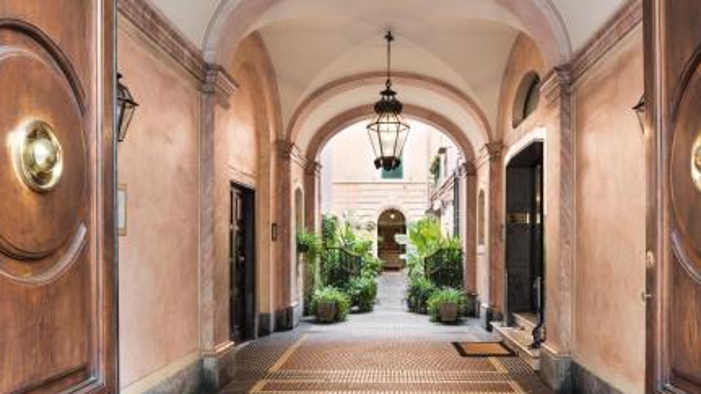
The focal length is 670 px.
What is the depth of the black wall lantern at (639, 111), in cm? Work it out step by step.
Edge pixels: (643, 94), (643, 133)
True span ≈ 28.4 cm
Span in the image = 133 - 94 = 39 px
Distance from the camera = focal length * true span / span in the image = 670 * 28.4 / 39 = 487.9 cm
